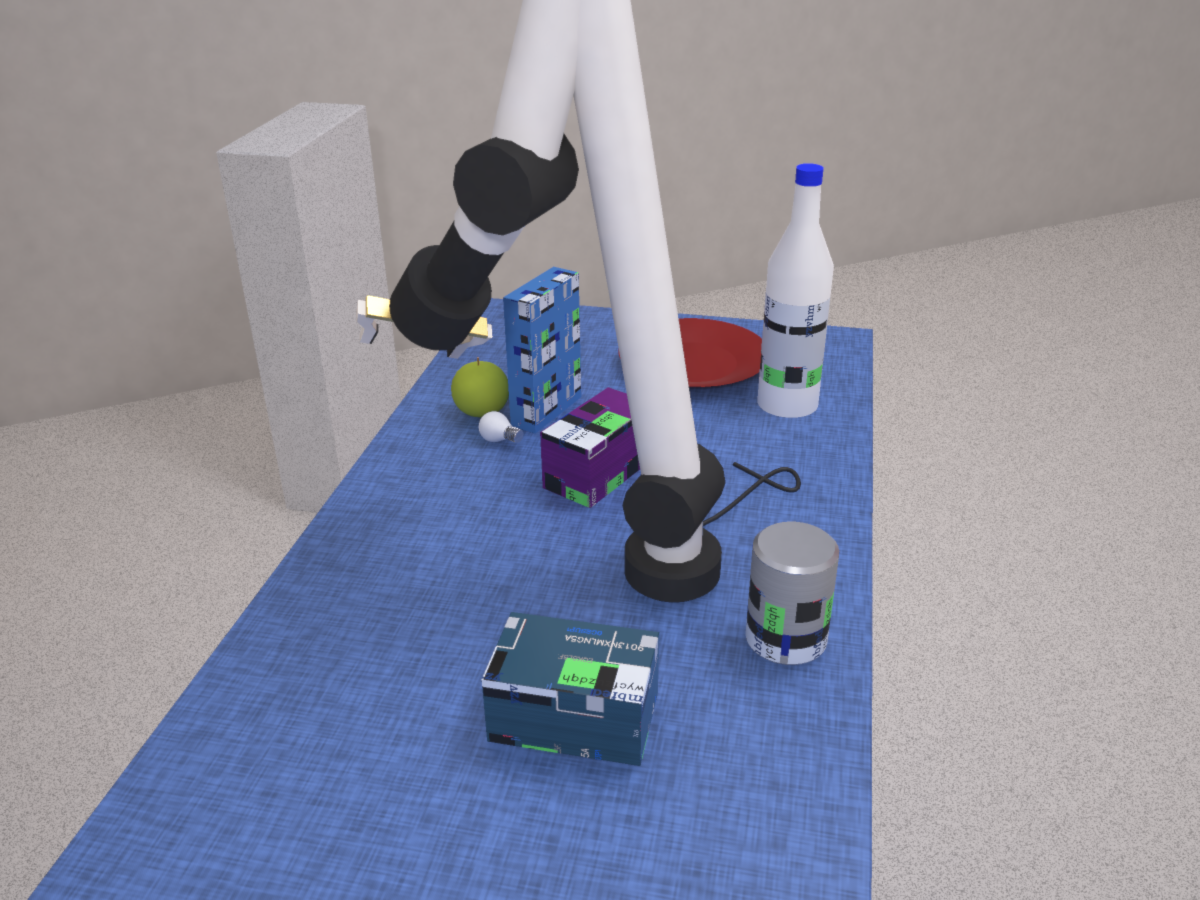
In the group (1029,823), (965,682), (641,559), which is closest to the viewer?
(641,559)

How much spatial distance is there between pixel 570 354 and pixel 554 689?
22.56 inches

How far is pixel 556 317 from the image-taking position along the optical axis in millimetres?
1278

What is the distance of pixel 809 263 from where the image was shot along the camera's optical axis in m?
1.237

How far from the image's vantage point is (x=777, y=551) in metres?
0.928

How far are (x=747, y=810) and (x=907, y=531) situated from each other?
1977mm

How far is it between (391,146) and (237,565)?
1362mm

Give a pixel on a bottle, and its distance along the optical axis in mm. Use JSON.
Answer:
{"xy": [796, 306], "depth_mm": 1260}

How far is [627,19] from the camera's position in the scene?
0.822 metres

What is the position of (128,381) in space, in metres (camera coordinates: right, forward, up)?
(-1.417, 3.258, 0.206)

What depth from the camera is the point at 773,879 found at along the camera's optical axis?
780 millimetres

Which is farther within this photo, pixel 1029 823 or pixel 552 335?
pixel 1029 823

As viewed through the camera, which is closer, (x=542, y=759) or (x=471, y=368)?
(x=542, y=759)

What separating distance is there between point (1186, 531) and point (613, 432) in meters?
2.104

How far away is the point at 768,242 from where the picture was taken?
3.956 metres

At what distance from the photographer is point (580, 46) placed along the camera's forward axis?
82.2 cm

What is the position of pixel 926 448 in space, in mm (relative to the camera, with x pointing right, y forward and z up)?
(911, 3026, 4)

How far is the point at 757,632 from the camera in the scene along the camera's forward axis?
963mm
